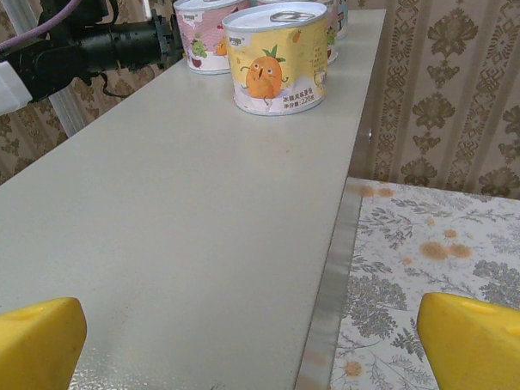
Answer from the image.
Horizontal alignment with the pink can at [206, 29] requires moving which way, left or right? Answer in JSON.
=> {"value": "left"}
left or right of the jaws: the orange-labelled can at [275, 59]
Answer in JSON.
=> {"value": "right"}
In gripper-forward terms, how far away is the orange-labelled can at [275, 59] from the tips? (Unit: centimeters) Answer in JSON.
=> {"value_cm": 16.7}
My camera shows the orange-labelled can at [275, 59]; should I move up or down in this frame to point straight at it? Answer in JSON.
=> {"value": "up"}
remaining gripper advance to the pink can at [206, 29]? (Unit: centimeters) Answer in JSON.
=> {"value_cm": 26.8}
